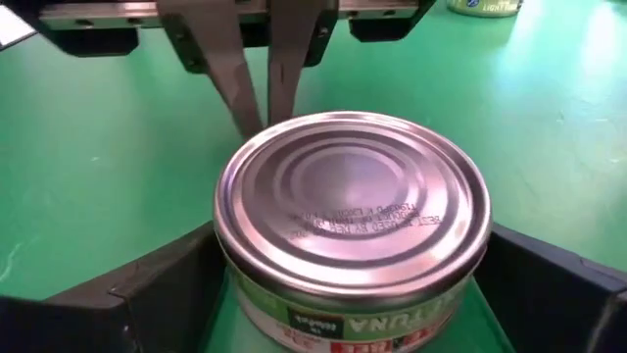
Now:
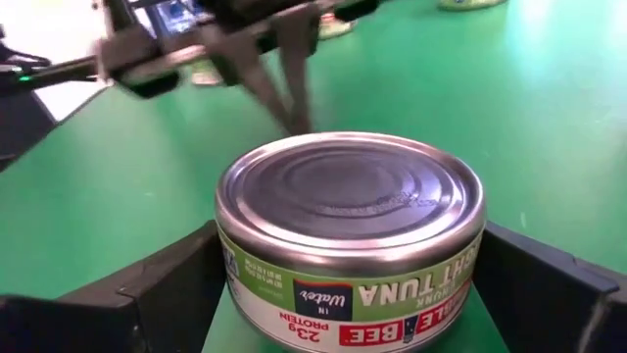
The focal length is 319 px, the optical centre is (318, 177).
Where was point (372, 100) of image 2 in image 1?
[370, 92]
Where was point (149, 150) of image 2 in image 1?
[107, 106]
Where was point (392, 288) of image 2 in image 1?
moved
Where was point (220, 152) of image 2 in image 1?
[192, 122]
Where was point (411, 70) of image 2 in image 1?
[414, 67]
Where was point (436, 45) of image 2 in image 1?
[440, 45]
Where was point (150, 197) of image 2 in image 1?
[99, 163]
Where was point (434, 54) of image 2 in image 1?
[438, 54]
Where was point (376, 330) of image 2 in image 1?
moved
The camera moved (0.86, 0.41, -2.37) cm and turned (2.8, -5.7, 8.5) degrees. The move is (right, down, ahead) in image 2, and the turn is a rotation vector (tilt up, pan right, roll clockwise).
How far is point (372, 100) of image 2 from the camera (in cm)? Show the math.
Match in image 1: (370, 92)
Lens distortion: small
With the camera's turn undone = (370, 92) rotated by (-2.8, 5.7, -8.5) degrees = (390, 98)
Shift in x = 390 - 372 = 18 px
Pixels from centre = 390 - 318 = 72 px
Depth = (focal length · move right - pixels from centre · move ahead) / shift = (319 · 0.86 - 72 · (-2.37)) / 18 = (274.34 - (-170.64)) / 18 = 444.98 / 18 = 24.7 cm
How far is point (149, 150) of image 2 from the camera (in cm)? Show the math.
Match in image 1: (107, 106)
Lens distortion: small
With the camera's turn undone = (107, 106) rotated by (-2.8, 5.7, -8.5) degrees = (145, 153)
Shift in x = 145 - 149 = -4 px, too small to triangulate
Depth ≈ 26.5 cm
